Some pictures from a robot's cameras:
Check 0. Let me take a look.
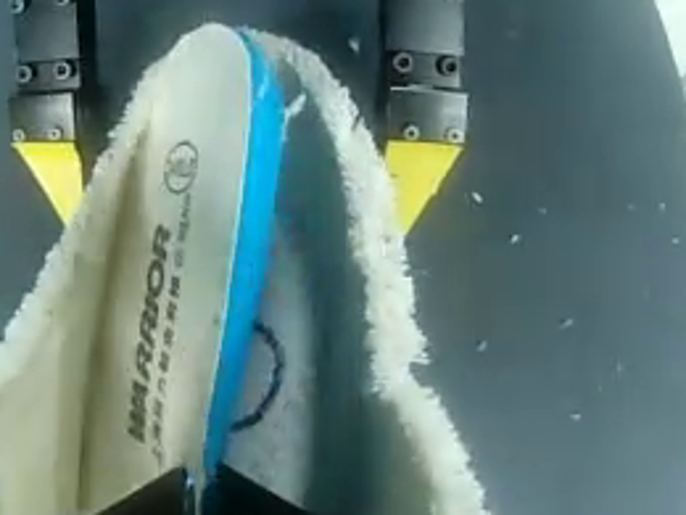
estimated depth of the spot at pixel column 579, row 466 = 179 millimeters
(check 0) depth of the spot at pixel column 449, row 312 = 192 millimeters
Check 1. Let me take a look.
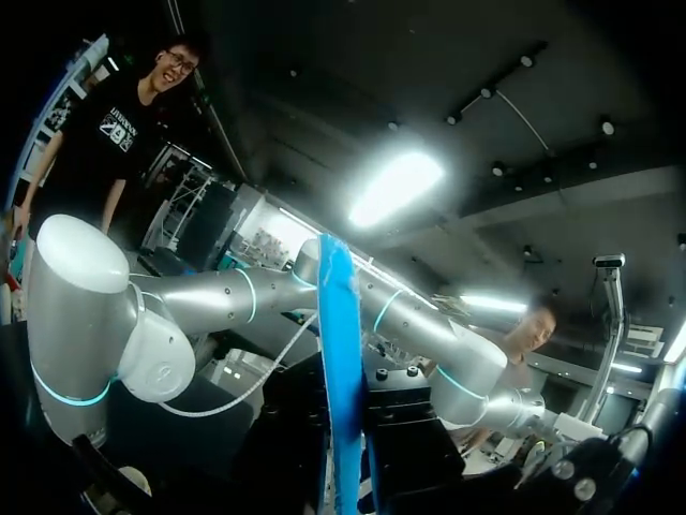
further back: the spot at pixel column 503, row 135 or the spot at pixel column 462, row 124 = the spot at pixel column 462, row 124
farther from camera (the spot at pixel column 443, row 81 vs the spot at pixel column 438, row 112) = the spot at pixel column 438, row 112
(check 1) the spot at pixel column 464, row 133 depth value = 1605 millimeters
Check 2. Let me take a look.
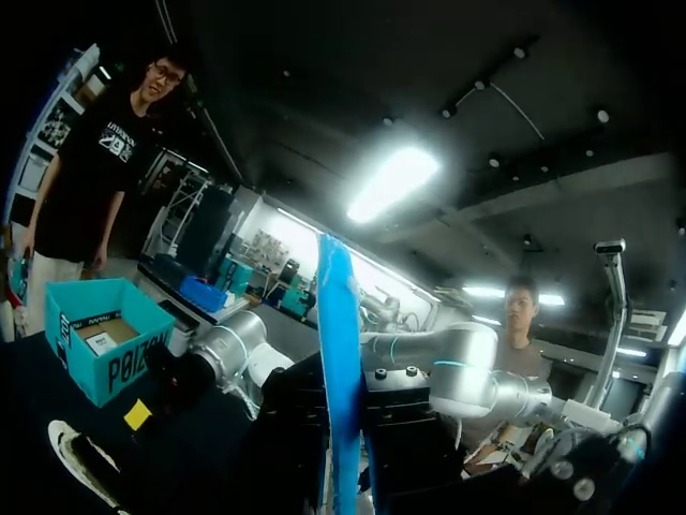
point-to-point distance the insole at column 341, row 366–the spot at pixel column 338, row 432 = 31 millimeters
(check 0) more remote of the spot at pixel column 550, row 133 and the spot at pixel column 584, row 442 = the spot at pixel column 550, row 133
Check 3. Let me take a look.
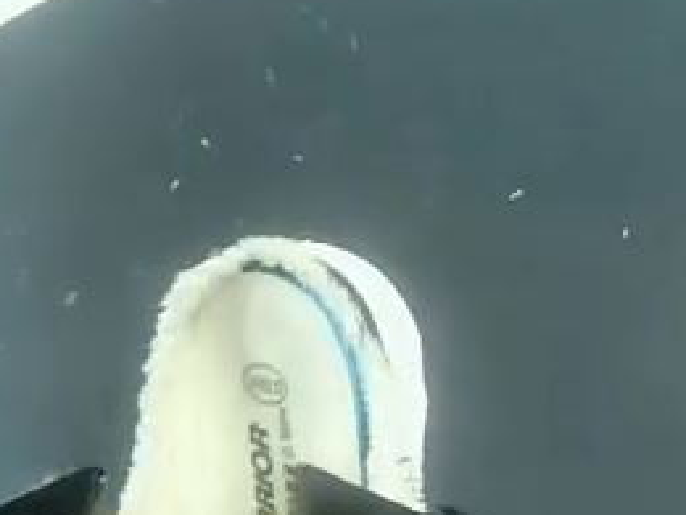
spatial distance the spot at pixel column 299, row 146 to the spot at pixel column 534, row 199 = 86 millimeters
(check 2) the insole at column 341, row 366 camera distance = 80 millimeters
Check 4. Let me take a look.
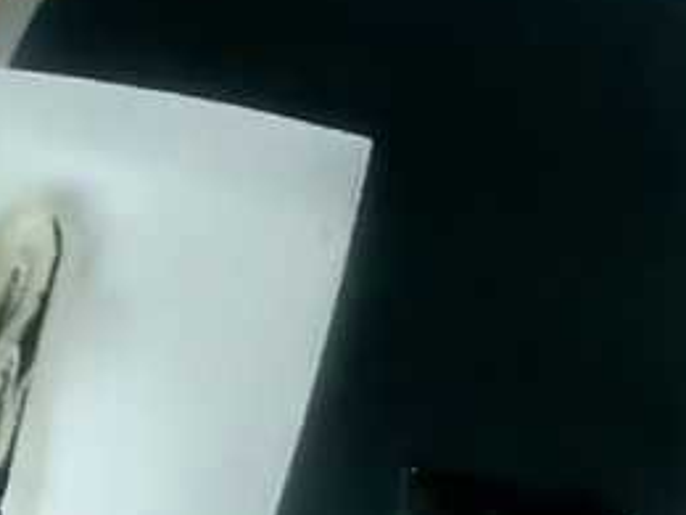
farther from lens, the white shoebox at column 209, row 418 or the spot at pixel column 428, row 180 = the spot at pixel column 428, row 180
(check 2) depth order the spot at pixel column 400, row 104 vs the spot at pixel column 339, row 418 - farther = the spot at pixel column 400, row 104
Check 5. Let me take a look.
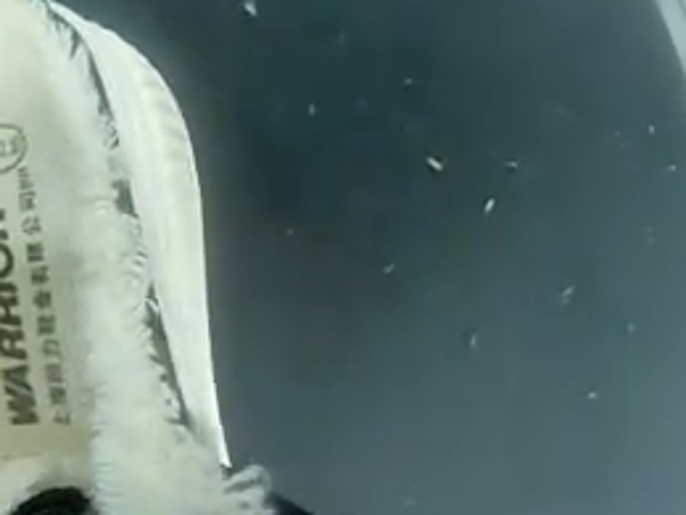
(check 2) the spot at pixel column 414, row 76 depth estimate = 1396 millimeters
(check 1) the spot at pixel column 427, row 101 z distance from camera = 1565 millimeters
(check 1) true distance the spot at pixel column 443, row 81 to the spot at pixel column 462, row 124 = 443 millimeters
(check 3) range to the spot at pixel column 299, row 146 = 202 millimeters
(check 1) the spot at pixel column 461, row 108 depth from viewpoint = 1415 millimeters
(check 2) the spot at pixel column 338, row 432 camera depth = 74 millimeters
